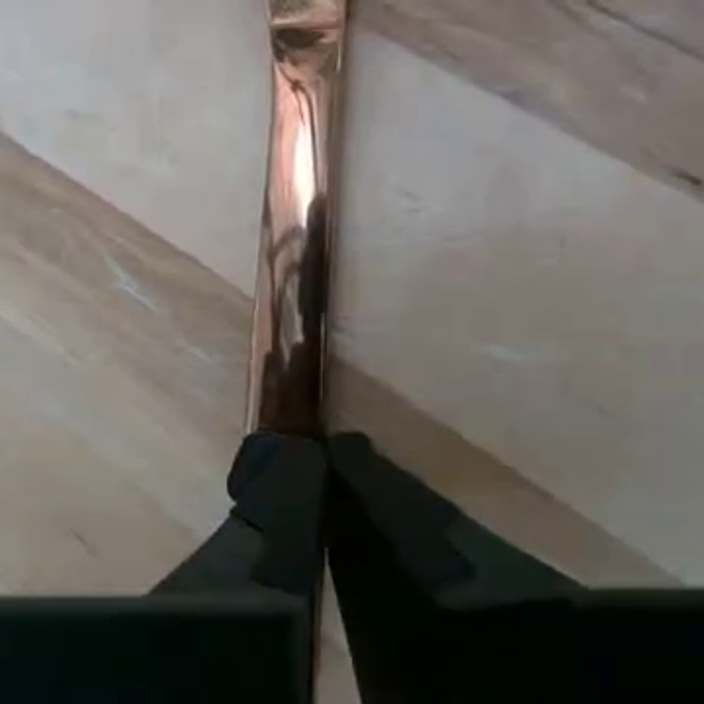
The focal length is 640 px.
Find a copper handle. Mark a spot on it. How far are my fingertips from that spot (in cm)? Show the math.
Where the fingertips would meet: pixel (331, 461), depth ≈ 10.9 cm
Copper handle: pixel (315, 49), depth ≈ 10.0 cm
Ahead = object depth − fingertip depth = 10.0 − 10.9 = -0.9 cm
Right of the fingertips ≈ -0.3 cm
Down from the fingertips ≈ -6.7 cm
Distance = √(ahead² + right² + down²) = √((-0.9)² + (-0.3)² + (-6.7)²) = 6.8 cm
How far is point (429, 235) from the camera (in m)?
0.09
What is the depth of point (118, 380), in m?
0.11
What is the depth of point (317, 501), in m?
0.08
